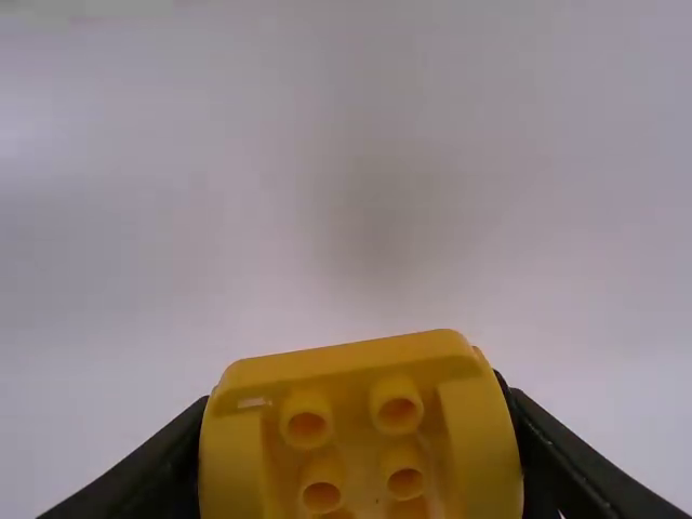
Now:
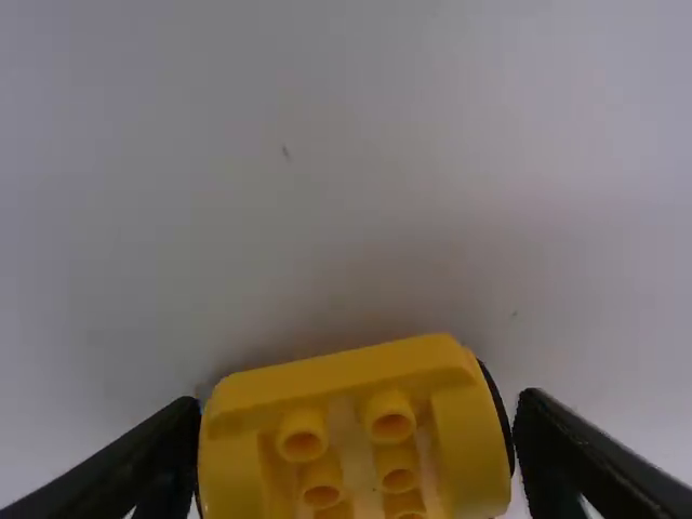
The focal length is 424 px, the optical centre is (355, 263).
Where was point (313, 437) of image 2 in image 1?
moved
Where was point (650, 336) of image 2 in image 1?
out of view
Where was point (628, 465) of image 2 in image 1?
on the gripper
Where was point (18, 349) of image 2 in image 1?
out of view
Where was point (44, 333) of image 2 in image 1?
out of view
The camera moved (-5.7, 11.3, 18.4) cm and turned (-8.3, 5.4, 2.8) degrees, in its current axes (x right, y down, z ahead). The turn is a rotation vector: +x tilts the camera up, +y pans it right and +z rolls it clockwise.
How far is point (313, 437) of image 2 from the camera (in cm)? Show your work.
In image 1: it moved, so can't triangulate
Depth ≈ 7.4 cm
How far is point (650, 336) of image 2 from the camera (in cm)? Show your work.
In image 1: out of view, so can't triangulate
Depth ≈ 10.9 cm
